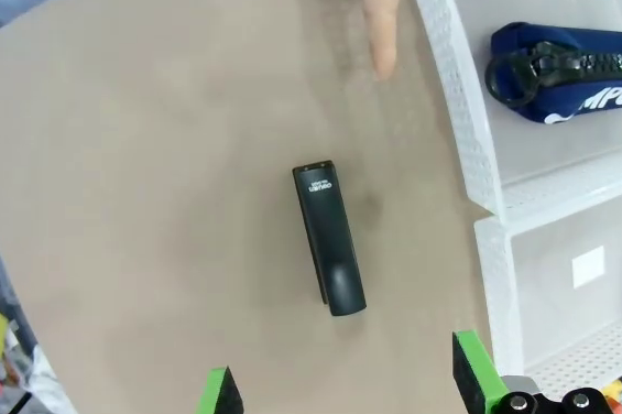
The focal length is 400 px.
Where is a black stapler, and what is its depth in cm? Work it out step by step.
Position in the image: (316, 182)
Edges: (312, 164), (348, 314)
Apparent size = √((348 − 312)² + (314 − 164)²) = 154 px
Physical size ≈ 11.2 cm
Depth = focal length × physical size / apparent size = 400 × 11.2 / 154 = 29.1 cm
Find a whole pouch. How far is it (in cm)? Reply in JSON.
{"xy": [554, 74], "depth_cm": 24.0}
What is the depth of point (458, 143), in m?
0.32
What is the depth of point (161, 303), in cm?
32.5
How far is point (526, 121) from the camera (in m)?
0.33
